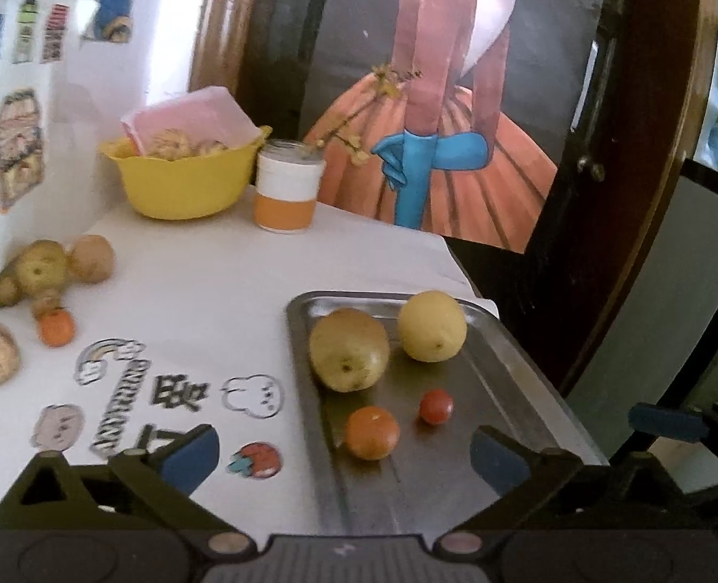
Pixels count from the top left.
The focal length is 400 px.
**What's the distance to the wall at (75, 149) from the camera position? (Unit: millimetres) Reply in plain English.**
The camera sees the wall at (75, 149) at a depth of 341 mm.

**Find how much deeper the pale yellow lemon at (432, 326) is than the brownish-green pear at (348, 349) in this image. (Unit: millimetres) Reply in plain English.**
The pale yellow lemon at (432, 326) is farther from the camera than the brownish-green pear at (348, 349) by 45 mm.

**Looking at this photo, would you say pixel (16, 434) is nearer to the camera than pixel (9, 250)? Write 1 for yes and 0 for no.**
1

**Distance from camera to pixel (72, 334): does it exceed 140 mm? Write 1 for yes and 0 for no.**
1

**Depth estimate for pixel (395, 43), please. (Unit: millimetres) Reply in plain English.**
As far as I can tell, pixel (395, 43) is 686 mm from the camera.

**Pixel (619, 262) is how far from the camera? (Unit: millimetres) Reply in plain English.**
The z-distance from the camera to pixel (619, 262) is 760 mm.

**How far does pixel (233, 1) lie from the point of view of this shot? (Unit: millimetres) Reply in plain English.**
The picture puts pixel (233, 1) at a depth of 442 mm.

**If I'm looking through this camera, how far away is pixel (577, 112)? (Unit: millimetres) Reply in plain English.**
As far as I can tell, pixel (577, 112) is 772 mm from the camera.

